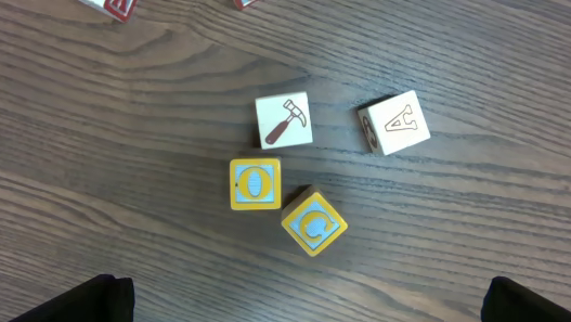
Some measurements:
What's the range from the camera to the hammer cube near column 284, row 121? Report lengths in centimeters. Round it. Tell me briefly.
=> 20 centimeters or so.
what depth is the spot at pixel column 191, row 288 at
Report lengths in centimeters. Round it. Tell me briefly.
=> Around 24 centimeters.
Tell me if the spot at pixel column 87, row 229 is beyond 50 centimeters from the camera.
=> Nope
